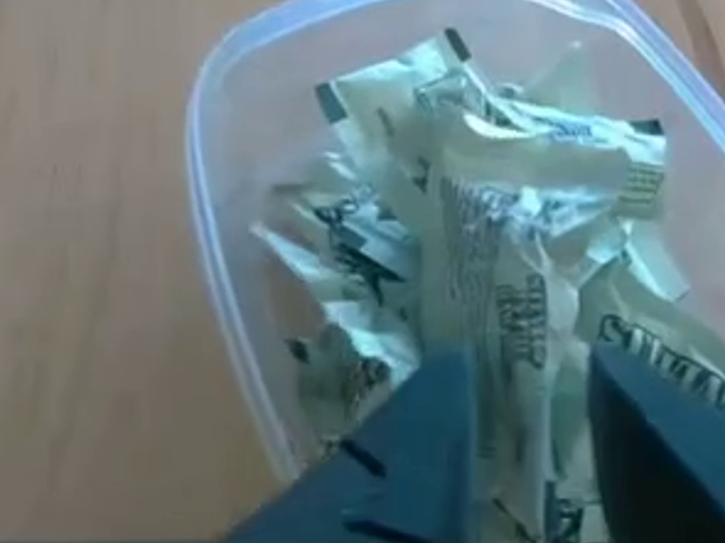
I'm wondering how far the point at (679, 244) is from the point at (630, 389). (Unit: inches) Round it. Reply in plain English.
About 4in, straight-line.
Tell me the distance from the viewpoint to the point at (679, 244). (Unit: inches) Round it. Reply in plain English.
Approximately 7in.
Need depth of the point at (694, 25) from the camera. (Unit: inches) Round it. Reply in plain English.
Roughly 8in.
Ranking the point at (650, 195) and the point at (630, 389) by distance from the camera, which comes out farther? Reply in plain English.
The point at (650, 195) is farther.
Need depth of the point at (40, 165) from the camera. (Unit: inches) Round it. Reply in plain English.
Close to 7in.
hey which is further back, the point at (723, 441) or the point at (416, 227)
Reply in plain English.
The point at (416, 227) is deeper.
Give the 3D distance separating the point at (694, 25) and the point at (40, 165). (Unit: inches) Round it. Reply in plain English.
~7in
